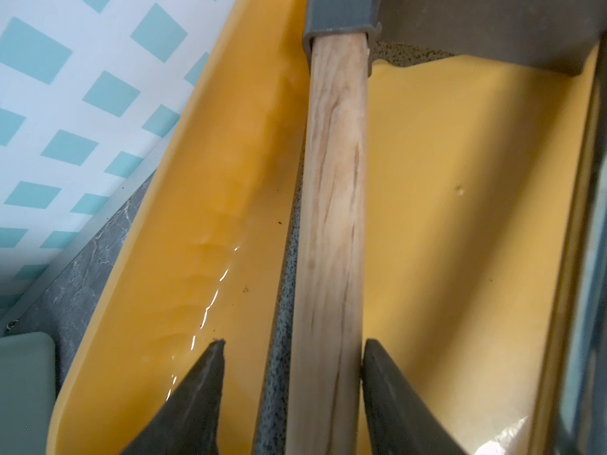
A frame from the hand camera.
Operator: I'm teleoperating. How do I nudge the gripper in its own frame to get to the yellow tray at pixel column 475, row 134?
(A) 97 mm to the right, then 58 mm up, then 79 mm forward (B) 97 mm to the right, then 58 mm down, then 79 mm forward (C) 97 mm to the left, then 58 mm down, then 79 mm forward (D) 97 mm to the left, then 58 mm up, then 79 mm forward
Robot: (A)
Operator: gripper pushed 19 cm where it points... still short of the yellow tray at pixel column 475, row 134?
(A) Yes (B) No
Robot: (B)
